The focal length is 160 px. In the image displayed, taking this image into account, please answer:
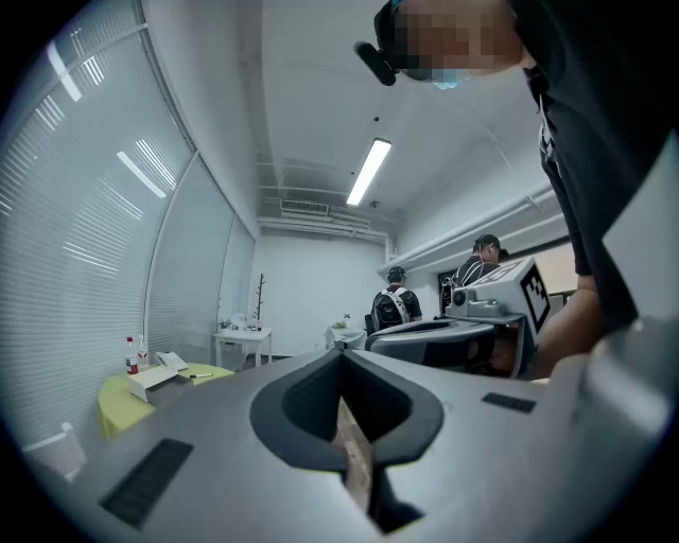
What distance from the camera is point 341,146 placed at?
216.4 cm

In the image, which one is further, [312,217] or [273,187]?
[312,217]

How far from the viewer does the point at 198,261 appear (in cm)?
132.8

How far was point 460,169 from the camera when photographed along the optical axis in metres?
1.967

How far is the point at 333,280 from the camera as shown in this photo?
3.594 m

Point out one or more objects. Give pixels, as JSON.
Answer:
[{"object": "white box", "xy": [157, 380]}]

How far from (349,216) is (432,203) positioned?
1718mm

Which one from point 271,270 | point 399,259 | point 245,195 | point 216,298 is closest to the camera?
point 216,298

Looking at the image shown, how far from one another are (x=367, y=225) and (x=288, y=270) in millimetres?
2048

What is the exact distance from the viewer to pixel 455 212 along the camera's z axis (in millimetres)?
2157

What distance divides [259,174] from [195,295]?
2546 mm

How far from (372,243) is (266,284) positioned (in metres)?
2.718

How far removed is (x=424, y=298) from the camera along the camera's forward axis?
113.42 inches

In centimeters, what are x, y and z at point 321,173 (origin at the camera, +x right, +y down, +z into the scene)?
(-32.5, -180.9, 271.6)

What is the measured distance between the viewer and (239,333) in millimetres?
1827

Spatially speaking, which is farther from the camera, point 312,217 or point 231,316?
point 312,217

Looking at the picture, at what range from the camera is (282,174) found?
2.604 m

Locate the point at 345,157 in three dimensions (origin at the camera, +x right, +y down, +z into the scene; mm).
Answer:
(99, -1888, 2357)
